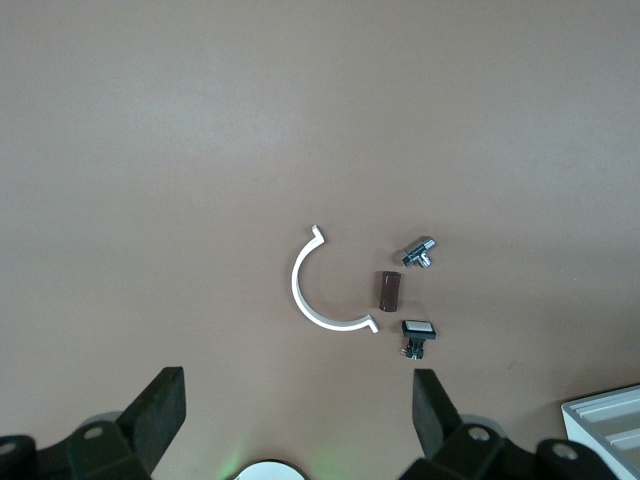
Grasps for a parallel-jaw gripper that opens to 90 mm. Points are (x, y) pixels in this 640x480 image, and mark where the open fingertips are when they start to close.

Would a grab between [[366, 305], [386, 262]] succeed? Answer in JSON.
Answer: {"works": false, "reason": "slips"}

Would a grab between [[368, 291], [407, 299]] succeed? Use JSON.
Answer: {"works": true}

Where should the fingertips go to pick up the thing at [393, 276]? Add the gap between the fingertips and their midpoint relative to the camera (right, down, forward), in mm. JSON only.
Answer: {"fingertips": [[374, 288], [402, 290]], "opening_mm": 46, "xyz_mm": [107, 74, 634]}

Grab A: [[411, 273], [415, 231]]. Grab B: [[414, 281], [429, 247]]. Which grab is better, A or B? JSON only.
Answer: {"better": "A", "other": "finger_hits_object"}

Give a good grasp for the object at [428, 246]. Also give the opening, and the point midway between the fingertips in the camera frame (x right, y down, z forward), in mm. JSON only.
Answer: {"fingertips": [[410, 239], [428, 269]], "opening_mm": 57, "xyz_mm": [155, 16, 622]}

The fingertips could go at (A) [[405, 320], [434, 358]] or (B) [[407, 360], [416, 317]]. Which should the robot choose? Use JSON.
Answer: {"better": "B", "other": "slips"}

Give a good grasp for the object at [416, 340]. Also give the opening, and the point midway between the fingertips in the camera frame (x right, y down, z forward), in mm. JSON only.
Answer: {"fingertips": [[388, 332], [442, 334]], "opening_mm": 90, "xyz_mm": [154, 149, 645]}

